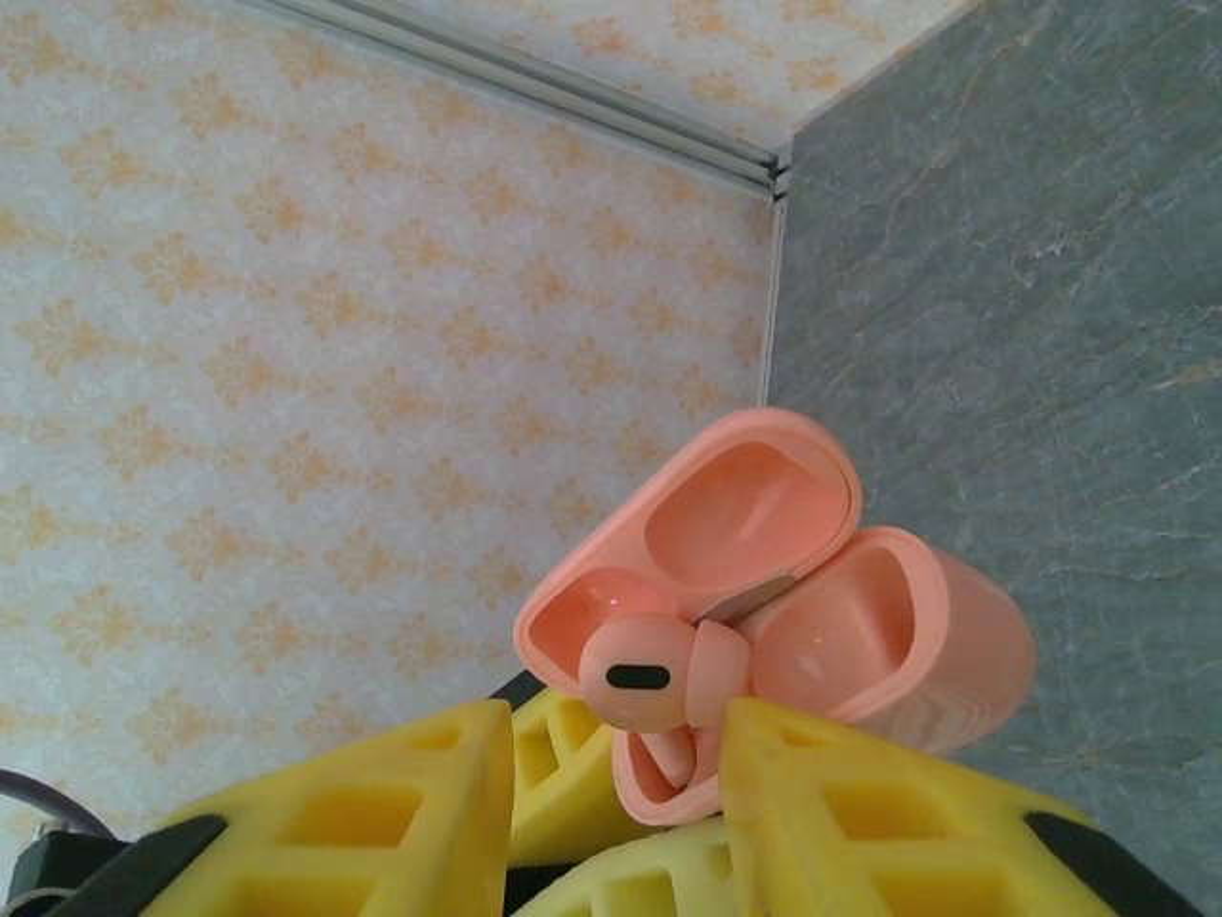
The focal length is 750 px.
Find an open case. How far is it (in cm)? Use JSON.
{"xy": [898, 640], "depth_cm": 9.0}
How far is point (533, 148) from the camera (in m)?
0.739
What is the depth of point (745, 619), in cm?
10.2
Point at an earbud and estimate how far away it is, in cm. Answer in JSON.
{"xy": [642, 669], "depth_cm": 9.9}
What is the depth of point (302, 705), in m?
0.621
